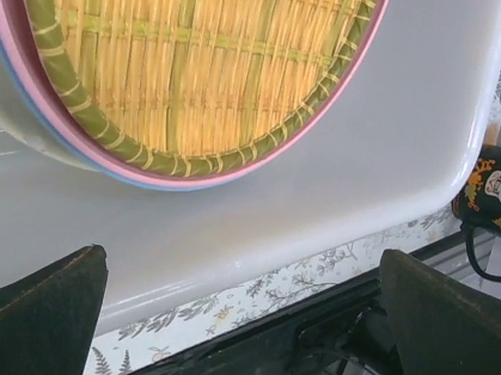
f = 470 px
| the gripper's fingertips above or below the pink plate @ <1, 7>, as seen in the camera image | below |
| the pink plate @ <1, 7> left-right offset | 7.2 cm to the left |
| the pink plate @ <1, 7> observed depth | 13.9 cm |
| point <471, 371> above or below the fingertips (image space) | below |
